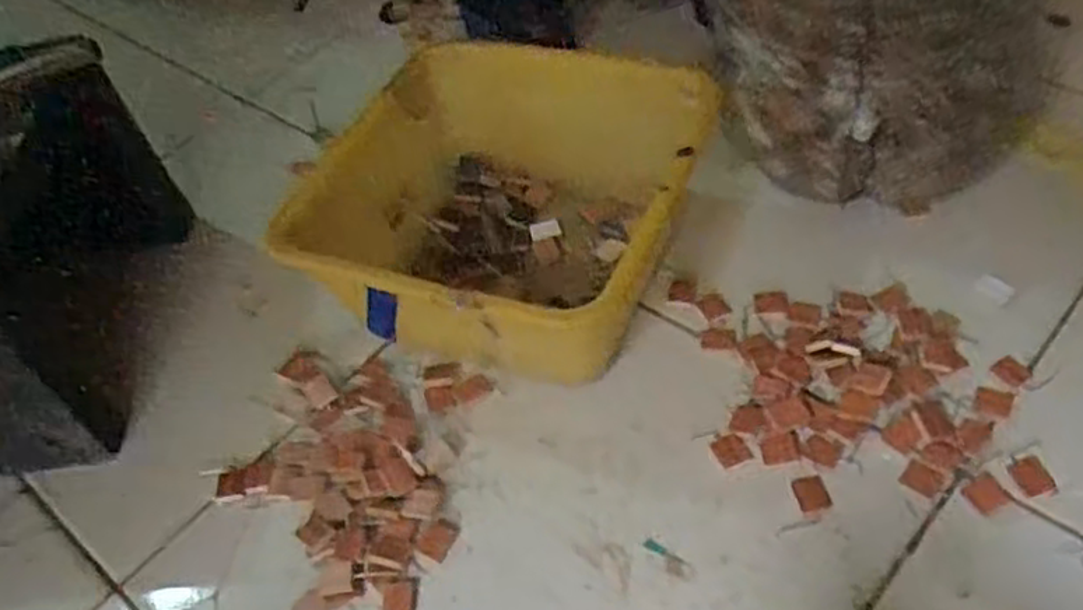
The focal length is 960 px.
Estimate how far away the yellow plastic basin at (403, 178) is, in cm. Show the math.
Endpoints: (328, 143), (652, 275)
True size ≈ 26.3 cm
Apparent size = √((652 − 328)² + (275 − 143)²) = 350 px
Depth = focal length × true size / apparent size = 960 × 26.3 / 350 = 72.1 cm
